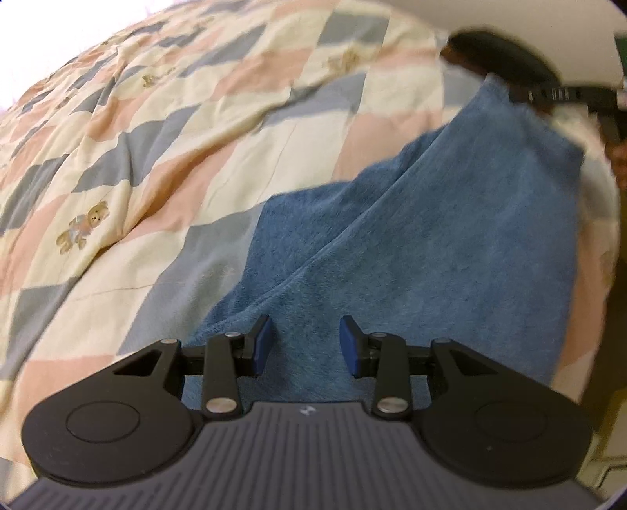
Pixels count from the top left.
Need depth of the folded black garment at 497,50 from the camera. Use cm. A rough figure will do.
35 centimetres

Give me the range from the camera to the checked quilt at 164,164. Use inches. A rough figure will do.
12 inches

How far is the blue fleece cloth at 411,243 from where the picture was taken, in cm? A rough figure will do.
20 centimetres

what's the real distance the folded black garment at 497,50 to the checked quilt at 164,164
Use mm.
575 millimetres

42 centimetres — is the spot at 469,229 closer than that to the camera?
yes

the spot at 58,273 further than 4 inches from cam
yes

